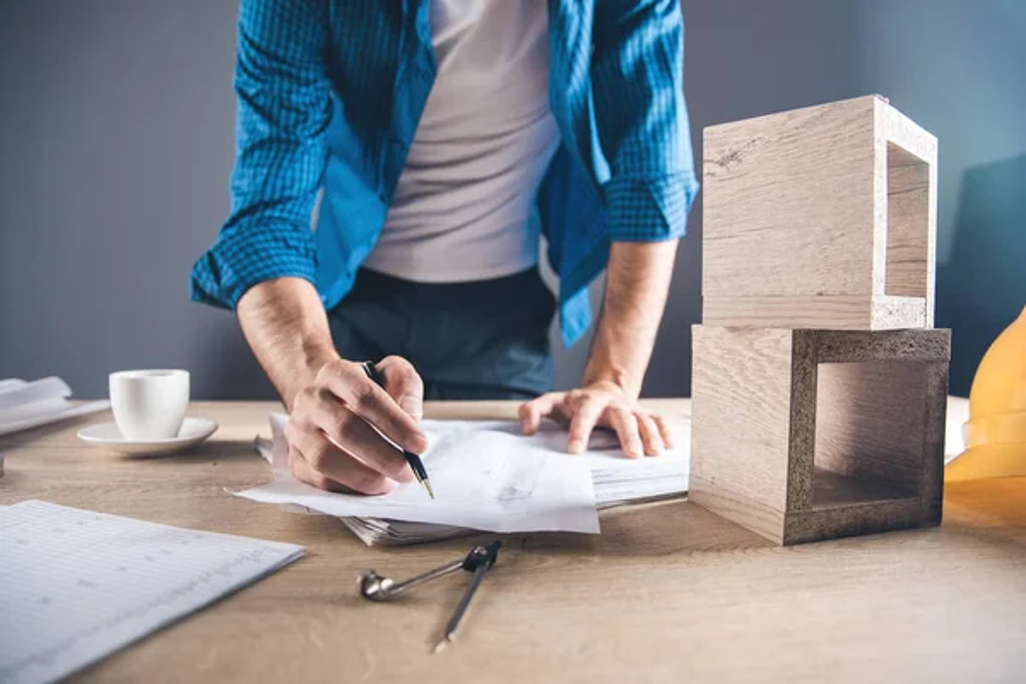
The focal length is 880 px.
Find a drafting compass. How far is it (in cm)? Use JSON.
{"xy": [467, 563], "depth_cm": 56.0}
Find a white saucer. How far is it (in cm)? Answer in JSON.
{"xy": [147, 445], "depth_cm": 86.4}
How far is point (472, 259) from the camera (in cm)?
132.9
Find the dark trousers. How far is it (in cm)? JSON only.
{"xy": [454, 332], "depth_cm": 131.7}
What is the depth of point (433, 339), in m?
1.315
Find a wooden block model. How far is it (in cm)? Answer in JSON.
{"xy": [819, 327], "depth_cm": 61.6}
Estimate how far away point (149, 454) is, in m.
0.873
